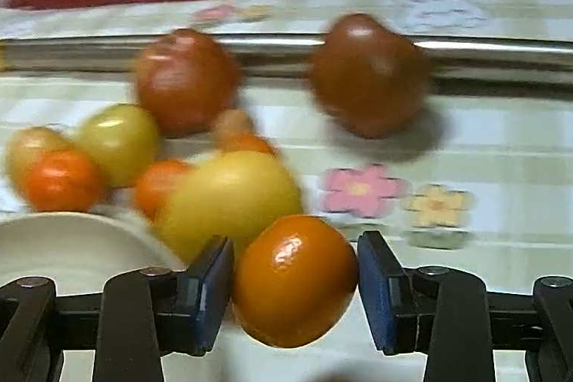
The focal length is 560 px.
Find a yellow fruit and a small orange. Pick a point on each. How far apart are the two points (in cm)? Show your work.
Yellow fruit: at (235, 194), depth ≈ 22.2 cm
Small orange: at (297, 276), depth ≈ 12.3 cm
Gap in the image plane ≈ 2.6 cm
Depth gap = 22.2 − 12.3 = 9.9 cm
Total distance = √(gap in the image plane² + depth gap²) = √(2.6² + 9.9²) = 10.2 cm
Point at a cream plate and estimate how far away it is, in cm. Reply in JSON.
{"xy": [80, 252], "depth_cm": 25.5}
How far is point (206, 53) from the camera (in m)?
0.338
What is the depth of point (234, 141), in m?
0.296
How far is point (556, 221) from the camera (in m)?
0.239
